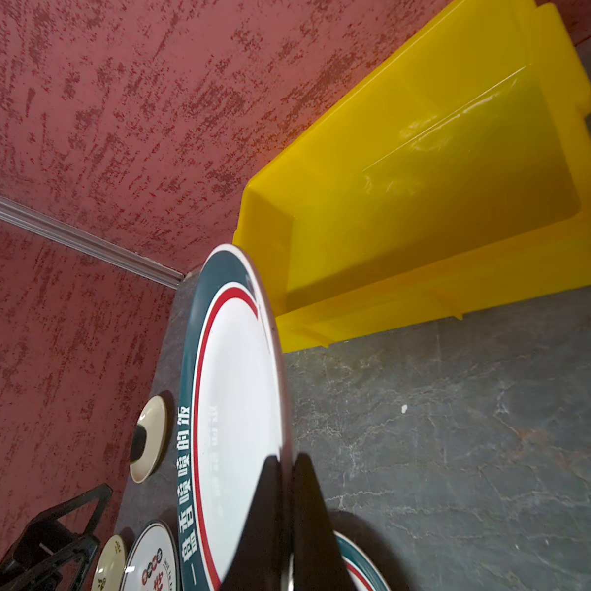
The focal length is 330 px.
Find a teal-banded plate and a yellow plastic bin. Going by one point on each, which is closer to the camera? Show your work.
Teal-banded plate: at (233, 417), depth ~ 17.9 cm
Yellow plastic bin: at (436, 204), depth ~ 34.5 cm
Depths: 17.9 < 34.5
Closer to the camera: teal-banded plate
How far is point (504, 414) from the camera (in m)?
0.248
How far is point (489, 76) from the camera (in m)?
0.318
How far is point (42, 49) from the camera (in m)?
0.382
